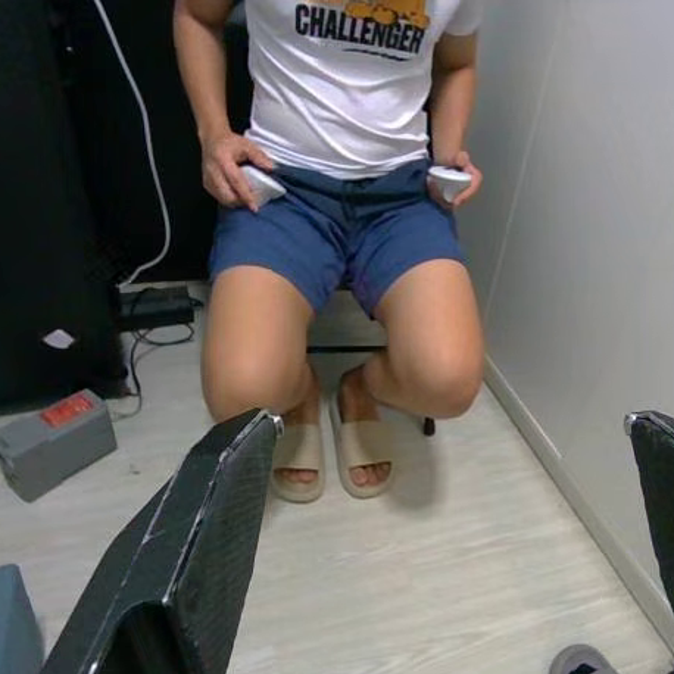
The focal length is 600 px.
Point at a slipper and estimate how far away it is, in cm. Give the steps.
Position in the image: (298, 452)
Edge pixels: (298, 426), (298, 502)
Size in pixels = 502 - 426 = 76 px
Physical size ~ 14.1 cm
Distance from the camera = focal length * physical size / size in pixels = 600 * 14.1 / 76 = 111.3 cm
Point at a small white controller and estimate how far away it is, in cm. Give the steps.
Position in the image: (268, 190)
Edge pixels: (254, 166), (271, 198)
Size in pixels = sqrt((271 - 254)**2 + (198 - 166)**2) = 36 px
Physical size ~ 5.1 cm
Distance from the camera = focal length * physical size / size in pixels = 600 * 5.1 / 36 = 85.0 cm
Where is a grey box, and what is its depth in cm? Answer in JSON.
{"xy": [55, 442], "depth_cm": 98.1}
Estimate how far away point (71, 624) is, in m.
0.068
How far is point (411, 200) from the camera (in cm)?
94.5
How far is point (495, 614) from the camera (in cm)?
97.9
